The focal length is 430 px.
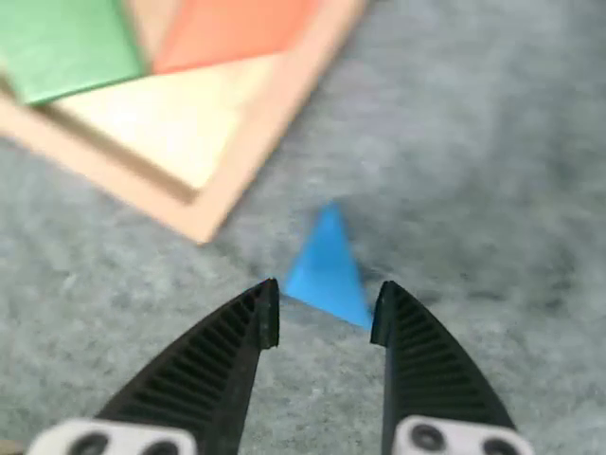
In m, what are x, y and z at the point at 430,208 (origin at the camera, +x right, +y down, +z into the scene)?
(0.039, -0.007, 0.140)

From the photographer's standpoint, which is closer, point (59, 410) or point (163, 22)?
point (163, 22)

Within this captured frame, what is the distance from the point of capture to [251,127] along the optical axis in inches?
4.69

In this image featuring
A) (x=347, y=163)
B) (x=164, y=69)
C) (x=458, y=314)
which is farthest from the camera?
(x=458, y=314)

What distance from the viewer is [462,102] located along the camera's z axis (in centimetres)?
12.7

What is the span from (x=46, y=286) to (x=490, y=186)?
153mm

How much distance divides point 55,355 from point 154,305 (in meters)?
0.04

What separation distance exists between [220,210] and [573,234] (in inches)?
4.56

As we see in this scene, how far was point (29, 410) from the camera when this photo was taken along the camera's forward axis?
17.1cm

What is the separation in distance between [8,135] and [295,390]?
0.13m

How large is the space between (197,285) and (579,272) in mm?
133

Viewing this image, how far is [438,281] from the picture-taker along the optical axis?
0.491 feet

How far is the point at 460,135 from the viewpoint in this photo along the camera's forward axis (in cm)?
13.0

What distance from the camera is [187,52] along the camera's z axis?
110 mm

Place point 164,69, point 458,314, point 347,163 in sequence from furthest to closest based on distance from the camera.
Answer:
point 458,314 > point 347,163 > point 164,69

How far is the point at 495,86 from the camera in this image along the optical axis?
12.5 cm

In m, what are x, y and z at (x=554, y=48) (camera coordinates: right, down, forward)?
(0.068, -0.050, 0.120)

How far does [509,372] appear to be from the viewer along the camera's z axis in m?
0.17

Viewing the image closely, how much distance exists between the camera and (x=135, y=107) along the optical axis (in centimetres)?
12.3

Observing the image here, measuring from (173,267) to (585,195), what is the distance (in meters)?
0.14

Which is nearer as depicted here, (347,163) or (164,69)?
(164,69)

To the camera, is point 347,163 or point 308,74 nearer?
point 308,74

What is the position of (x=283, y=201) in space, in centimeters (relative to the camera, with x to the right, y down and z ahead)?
(-0.9, -0.9, 13.8)
